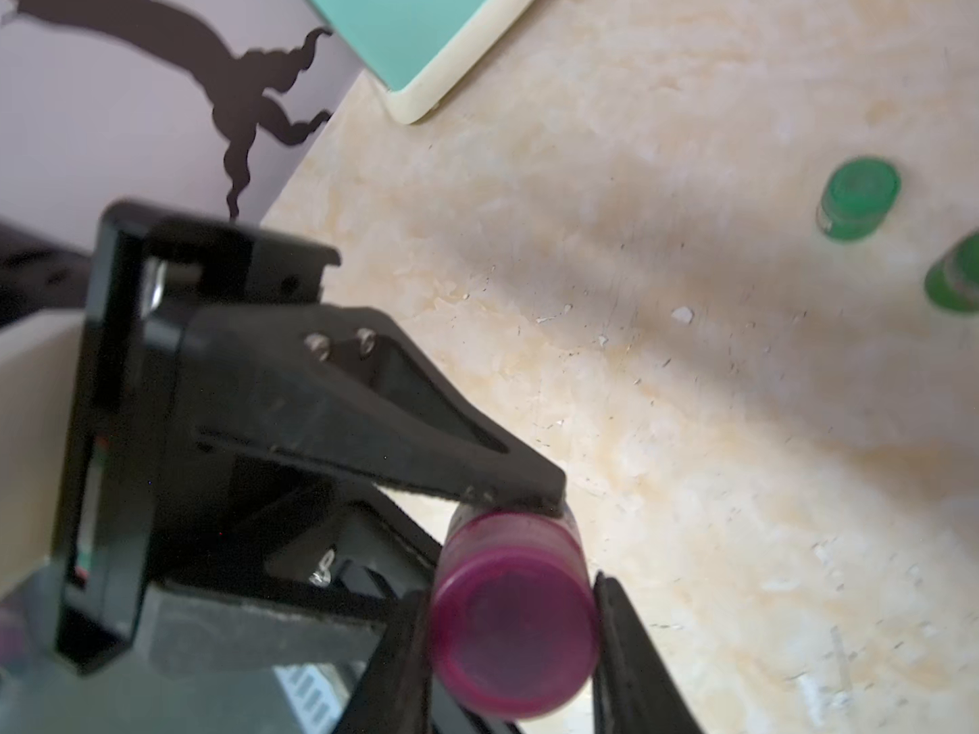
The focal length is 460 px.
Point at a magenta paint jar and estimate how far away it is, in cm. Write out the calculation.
Pixel: (513, 606)
Opposite edges: (430, 611), (597, 613)
Size in the image = √((597 - 430)² + (613 - 611)²) = 167 px
Actual size ≈ 3.1 cm
Distance = focal length × actual size / size in the image = 460 × 3.1 / 167 = 8.5 cm
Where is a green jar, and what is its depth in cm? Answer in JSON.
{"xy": [864, 186], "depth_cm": 24.8}
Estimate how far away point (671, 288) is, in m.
0.31
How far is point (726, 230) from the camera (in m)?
0.31
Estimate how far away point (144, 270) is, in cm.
9.0
